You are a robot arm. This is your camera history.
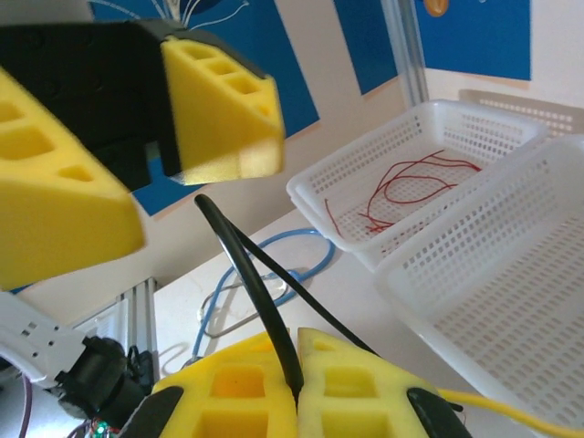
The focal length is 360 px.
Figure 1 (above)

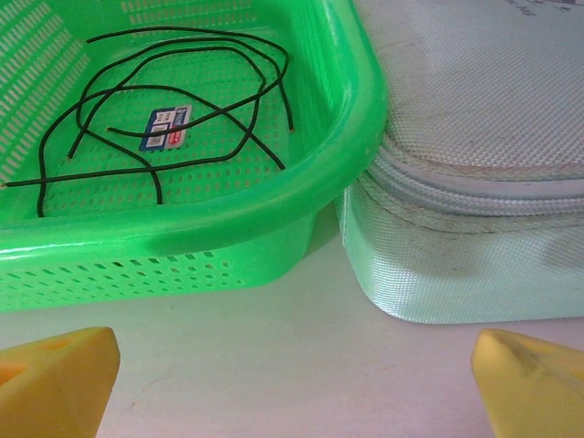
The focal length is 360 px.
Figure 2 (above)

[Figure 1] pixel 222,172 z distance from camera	5 inches
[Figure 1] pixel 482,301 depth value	18 inches
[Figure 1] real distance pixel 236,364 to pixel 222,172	3 inches
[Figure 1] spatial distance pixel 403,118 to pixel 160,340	24 inches
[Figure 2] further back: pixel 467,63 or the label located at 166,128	the label located at 166,128
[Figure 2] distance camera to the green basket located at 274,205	4 inches
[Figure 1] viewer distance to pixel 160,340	25 inches
